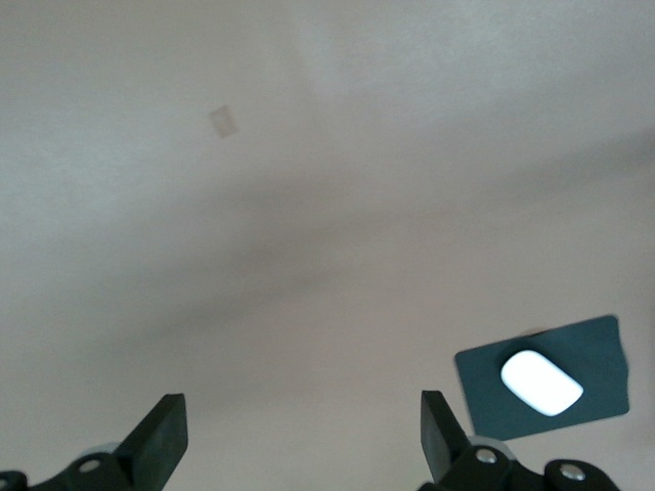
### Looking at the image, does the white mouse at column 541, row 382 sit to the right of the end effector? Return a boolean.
true

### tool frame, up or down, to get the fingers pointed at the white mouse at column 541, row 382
down

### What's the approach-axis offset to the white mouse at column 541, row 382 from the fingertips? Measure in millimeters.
approx. 321 mm

